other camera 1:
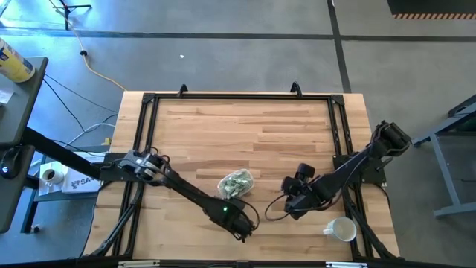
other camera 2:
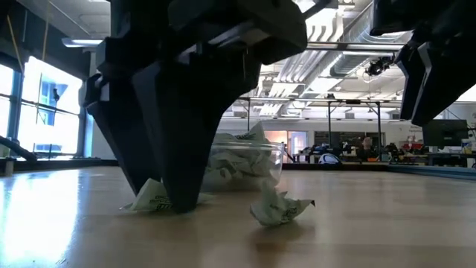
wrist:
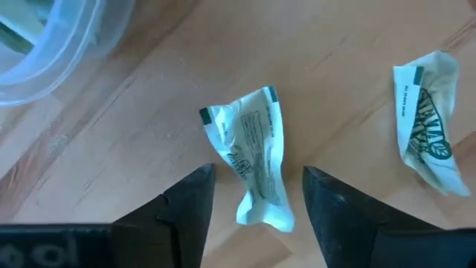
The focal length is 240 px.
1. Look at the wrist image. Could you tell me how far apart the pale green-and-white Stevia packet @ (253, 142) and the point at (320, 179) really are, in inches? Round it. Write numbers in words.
one inch
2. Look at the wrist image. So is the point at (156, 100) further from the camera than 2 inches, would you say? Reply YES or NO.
YES
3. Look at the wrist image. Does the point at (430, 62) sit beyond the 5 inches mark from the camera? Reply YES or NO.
NO
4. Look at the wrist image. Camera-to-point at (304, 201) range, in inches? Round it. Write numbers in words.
five inches
